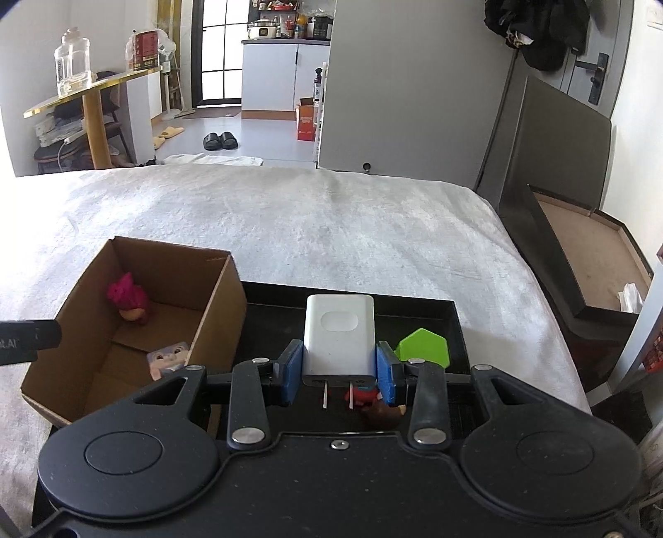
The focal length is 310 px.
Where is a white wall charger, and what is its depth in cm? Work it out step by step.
Location: (339, 335)
Endpoints: (303, 340), (375, 340)
Span in the image = 375 − 303 = 72 px
Physical span ≈ 3.1 cm
Depth = focal length × physical span ÷ span in the image = 310 × 3.1 ÷ 72 = 13.3 cm
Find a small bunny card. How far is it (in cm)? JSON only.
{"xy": [168, 358], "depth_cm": 23.3}
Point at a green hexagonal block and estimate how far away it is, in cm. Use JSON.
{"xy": [423, 348], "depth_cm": 27.0}
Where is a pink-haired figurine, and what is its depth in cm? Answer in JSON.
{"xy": [129, 300], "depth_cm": 25.4}
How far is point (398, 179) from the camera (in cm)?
64.4
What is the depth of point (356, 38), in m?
1.114
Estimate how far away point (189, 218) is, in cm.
48.7
